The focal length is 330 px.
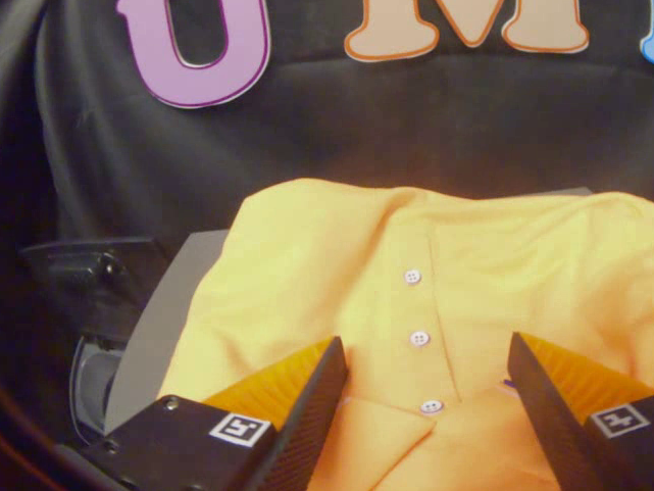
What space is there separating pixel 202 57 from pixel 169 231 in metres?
0.404

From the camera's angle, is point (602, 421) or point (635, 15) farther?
point (635, 15)

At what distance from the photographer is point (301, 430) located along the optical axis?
0.291ft

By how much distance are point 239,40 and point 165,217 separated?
1.372ft

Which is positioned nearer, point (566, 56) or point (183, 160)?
point (566, 56)

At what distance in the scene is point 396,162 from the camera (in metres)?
0.472

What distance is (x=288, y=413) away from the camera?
9.3 centimetres

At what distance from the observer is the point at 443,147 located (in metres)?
0.439

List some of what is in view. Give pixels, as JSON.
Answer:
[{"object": "shirt", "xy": [485, 273]}]

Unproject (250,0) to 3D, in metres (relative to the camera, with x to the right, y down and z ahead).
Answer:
(-0.138, -0.348, 0.317)

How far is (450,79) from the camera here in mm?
361

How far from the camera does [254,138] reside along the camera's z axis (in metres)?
0.485

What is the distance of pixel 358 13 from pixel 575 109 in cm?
35.7

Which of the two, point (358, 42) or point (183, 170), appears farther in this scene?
point (183, 170)

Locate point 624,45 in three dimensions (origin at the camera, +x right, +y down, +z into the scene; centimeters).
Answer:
(41.1, -34.4, 25.4)

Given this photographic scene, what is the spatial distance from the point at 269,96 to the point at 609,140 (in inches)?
21.79

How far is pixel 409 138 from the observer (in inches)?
17.23

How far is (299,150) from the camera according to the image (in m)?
0.487
